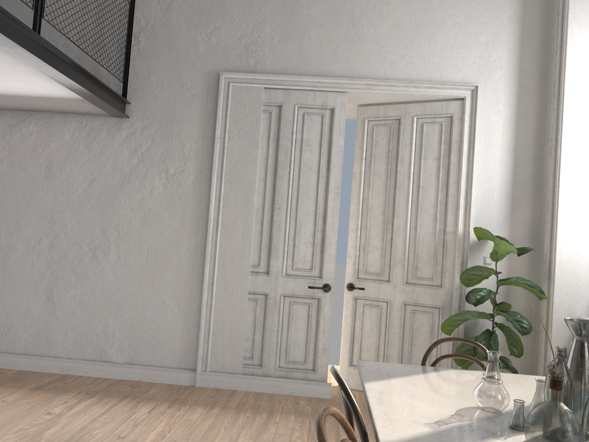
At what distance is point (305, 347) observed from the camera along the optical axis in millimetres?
4707

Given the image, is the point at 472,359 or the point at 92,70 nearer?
the point at 472,359

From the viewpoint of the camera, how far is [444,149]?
15.6ft

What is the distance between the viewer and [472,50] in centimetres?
469

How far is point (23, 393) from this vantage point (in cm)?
413

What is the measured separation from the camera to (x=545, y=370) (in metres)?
4.23

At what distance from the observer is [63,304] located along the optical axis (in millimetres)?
4828

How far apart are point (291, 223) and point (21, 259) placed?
102 inches

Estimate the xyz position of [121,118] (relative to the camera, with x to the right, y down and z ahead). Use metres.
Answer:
(-1.66, -1.02, 4.87)

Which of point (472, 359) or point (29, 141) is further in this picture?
point (29, 141)

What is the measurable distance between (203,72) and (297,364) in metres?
2.87

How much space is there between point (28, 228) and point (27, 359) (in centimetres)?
124

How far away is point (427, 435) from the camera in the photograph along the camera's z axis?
1613 mm

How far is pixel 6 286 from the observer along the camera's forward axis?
487 cm

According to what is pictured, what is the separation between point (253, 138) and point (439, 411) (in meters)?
3.39

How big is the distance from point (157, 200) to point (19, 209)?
1352mm

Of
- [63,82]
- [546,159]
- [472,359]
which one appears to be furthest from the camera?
[546,159]

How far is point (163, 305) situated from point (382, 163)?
8.21 feet

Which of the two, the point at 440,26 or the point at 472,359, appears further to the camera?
the point at 440,26

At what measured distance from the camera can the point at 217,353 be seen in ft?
15.5

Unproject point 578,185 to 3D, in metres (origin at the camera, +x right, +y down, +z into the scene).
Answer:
(2.35, -0.33, 4.22)

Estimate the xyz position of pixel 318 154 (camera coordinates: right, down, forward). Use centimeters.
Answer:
(23, -66, 478)

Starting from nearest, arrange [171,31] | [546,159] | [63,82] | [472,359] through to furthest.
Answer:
1. [472,359]
2. [63,82]
3. [546,159]
4. [171,31]
